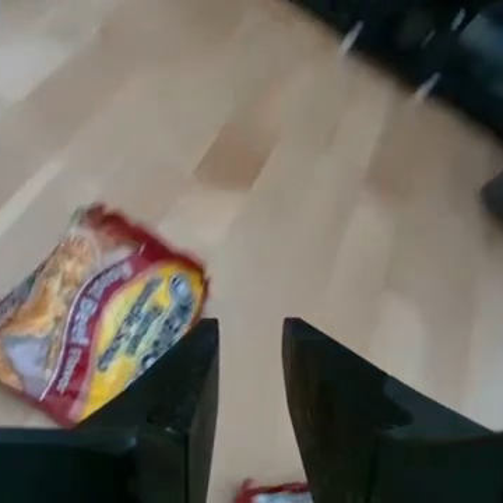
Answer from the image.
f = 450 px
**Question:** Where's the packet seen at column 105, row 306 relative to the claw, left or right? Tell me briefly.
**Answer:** I'd say left.

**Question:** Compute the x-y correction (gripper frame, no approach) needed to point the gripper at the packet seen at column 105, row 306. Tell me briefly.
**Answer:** Go 7.0 cm to the left and 6.3 cm down.

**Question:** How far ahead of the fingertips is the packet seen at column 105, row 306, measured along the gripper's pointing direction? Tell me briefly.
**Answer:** Approximately 14.2 cm.

